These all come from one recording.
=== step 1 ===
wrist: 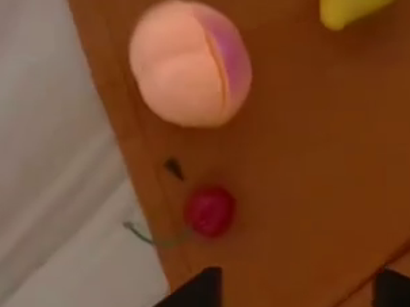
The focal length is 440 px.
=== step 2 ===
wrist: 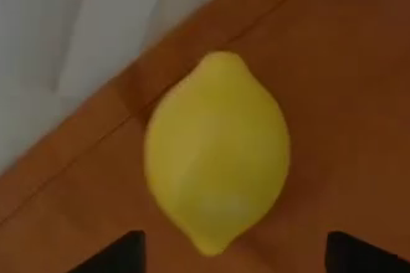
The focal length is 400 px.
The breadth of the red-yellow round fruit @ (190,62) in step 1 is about 4.8 cm.
